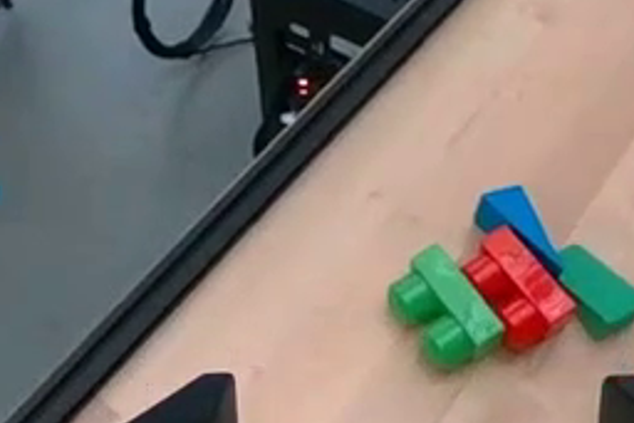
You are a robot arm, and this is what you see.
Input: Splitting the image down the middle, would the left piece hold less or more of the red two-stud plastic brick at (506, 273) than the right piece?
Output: less
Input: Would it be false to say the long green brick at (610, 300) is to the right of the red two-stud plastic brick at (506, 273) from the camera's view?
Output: no
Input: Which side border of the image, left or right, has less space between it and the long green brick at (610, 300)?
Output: right
